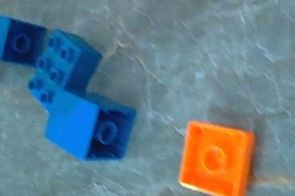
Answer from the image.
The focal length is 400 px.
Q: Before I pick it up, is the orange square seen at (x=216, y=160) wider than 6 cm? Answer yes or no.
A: No
